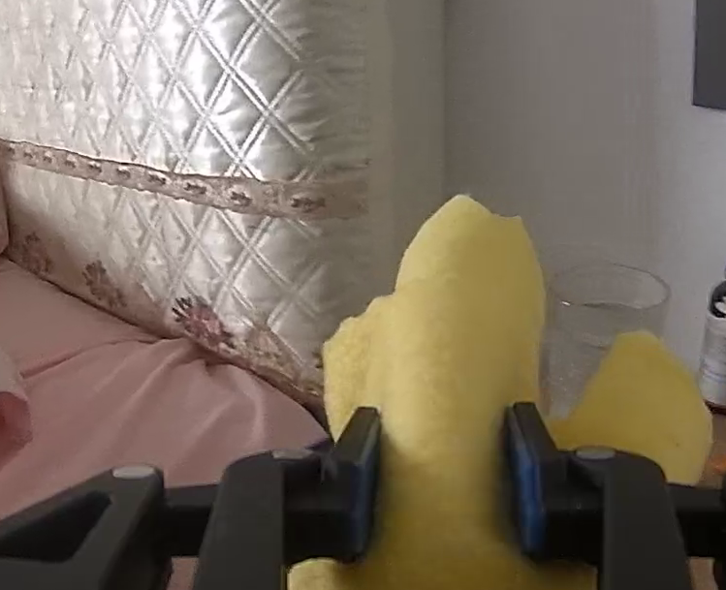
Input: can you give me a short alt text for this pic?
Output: a black gripper around a soft yellow object, beside a bed with pink bedding.
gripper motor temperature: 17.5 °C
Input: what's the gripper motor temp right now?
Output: 17.5 °c
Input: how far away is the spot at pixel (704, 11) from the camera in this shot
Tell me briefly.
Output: Around 42 cm.
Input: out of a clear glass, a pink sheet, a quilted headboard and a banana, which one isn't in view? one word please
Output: banana
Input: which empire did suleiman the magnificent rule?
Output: he ruled the ottoman empire.
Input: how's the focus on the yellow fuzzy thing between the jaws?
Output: a bit soft and blurry
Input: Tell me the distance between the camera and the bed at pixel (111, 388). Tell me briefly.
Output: About 56 cm.
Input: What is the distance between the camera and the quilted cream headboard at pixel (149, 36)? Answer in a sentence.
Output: The camera is 58 cm from the quilted cream headboard at pixel (149, 36).
